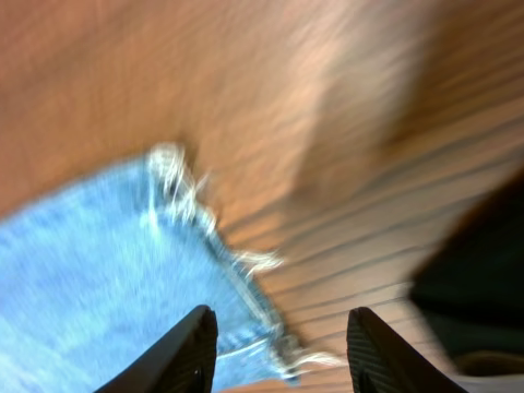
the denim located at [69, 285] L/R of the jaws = Left
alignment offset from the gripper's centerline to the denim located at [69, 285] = Left by 12.8 centimetres, down by 6.6 centimetres
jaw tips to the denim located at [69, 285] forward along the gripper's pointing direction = 9.7 centimetres
